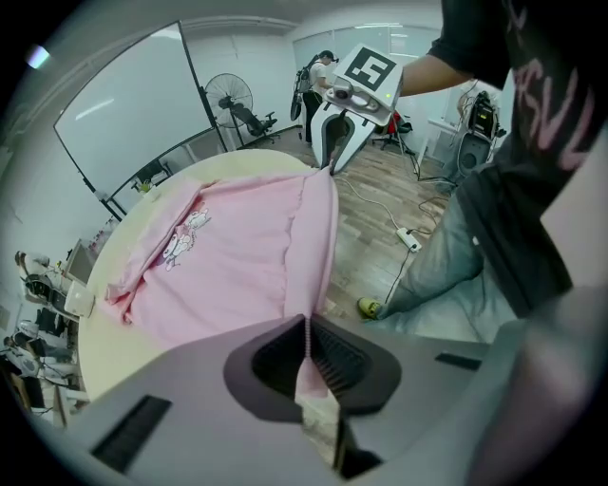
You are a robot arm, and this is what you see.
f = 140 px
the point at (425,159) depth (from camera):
189.9 centimeters.
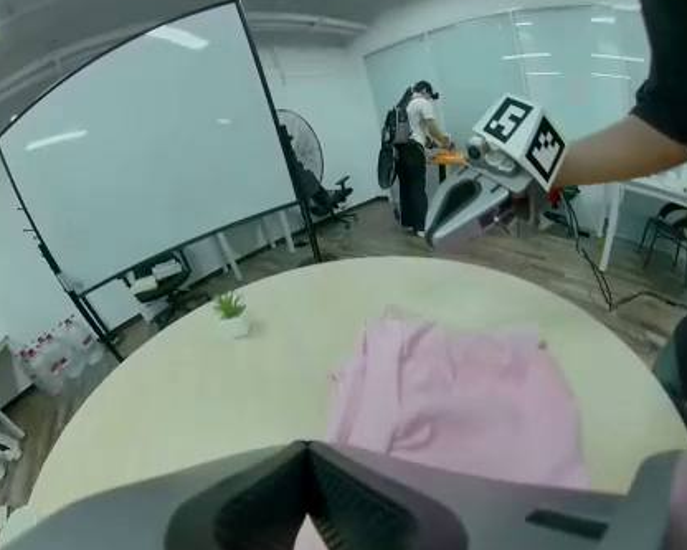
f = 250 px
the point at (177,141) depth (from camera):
79.5 centimeters.
